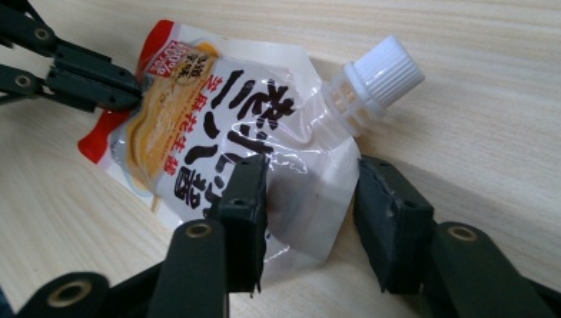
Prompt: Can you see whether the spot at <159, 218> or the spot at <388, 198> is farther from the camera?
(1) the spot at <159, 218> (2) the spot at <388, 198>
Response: 1

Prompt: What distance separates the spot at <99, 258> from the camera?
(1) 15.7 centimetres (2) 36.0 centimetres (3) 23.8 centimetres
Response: 1

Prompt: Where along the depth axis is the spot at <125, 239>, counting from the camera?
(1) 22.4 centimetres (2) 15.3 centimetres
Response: 2

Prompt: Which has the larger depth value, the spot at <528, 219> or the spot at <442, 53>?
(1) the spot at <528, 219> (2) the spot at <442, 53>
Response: 2

